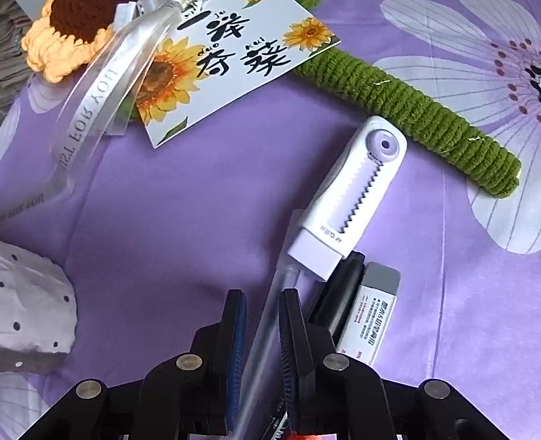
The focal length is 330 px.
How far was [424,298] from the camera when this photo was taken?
0.406 ft

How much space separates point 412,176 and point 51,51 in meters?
0.266

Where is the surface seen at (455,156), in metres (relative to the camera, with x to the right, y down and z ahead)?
(0.083, -0.028, 0.129)

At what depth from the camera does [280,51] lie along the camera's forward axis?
0.150m

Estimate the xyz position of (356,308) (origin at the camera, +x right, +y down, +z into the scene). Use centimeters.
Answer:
(3.2, 3.3, 11.8)

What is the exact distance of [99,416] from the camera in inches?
2.22

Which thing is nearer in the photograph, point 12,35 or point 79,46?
point 79,46

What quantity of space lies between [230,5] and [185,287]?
163mm

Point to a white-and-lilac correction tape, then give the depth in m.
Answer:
[352, 195], 0.128 m

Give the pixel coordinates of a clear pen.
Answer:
[253, 372]

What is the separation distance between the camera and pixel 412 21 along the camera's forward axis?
183mm

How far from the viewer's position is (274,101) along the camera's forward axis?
174mm

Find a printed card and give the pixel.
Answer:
(235, 56)

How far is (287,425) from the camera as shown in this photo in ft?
0.353

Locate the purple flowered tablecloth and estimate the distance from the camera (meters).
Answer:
(507, 328), 0.110 meters

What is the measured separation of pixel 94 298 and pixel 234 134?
115 mm

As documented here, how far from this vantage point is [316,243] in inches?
4.84

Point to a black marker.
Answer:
(336,291)

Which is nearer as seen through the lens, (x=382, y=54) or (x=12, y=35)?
(x=382, y=54)

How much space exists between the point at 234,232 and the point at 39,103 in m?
0.242

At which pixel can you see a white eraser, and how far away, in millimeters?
[373, 308], 117 millimeters

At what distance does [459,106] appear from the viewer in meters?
0.153

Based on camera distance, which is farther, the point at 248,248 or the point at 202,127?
the point at 202,127
